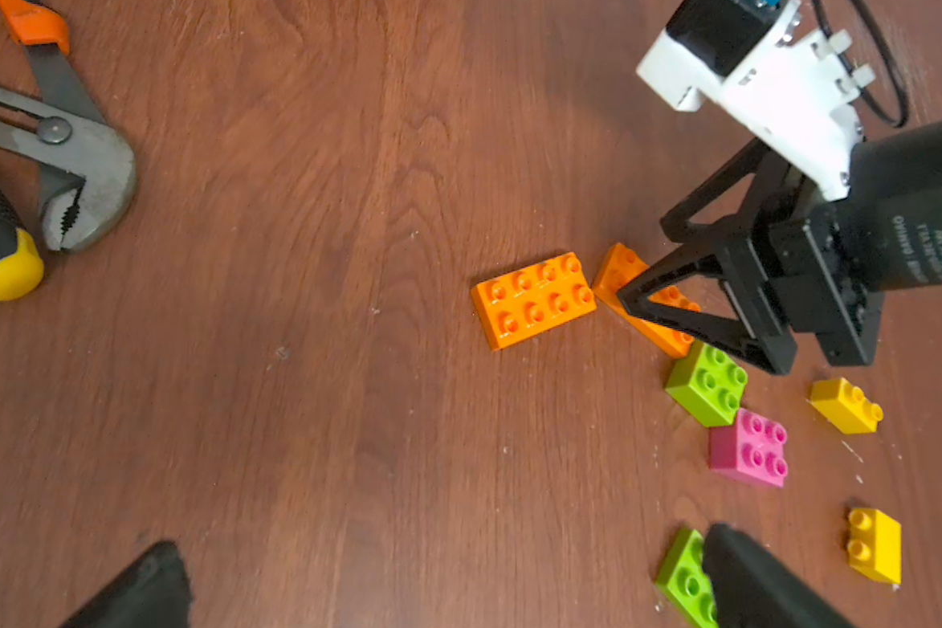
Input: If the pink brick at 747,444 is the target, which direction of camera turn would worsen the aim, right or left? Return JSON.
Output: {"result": "left"}
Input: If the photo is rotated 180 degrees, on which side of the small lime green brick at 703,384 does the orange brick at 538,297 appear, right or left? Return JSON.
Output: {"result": "right"}
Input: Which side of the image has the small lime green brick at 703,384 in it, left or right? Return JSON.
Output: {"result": "right"}
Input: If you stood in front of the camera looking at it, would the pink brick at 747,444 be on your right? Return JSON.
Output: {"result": "no"}
